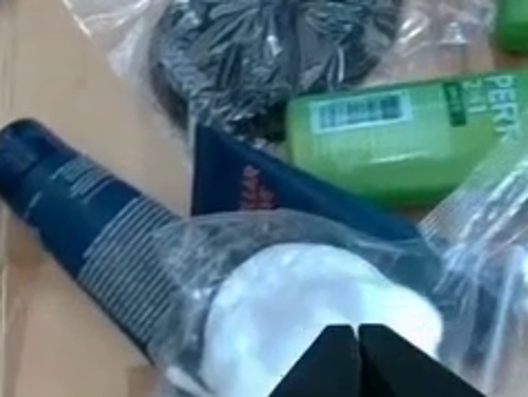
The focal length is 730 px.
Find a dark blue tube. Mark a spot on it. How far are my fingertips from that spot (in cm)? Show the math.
Where the fingertips would meet: at (368, 351), depth ≈ 10.9 cm
Dark blue tube: at (81, 215), depth ≈ 22.8 cm
Forward = object depth − fingertip depth = 22.8 − 10.9 = 11.9 cm
Right of the fingertips ≈ -7.9 cm
Down from the fingertips ≈ -2.2 cm
Straight-line distance = √(forward² + right² + down²) = √(11.9² + (-7.9)² + (-2.2)²) = 14.5 cm
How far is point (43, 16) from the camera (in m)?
0.282
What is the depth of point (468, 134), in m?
0.214
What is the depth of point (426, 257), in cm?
19.6
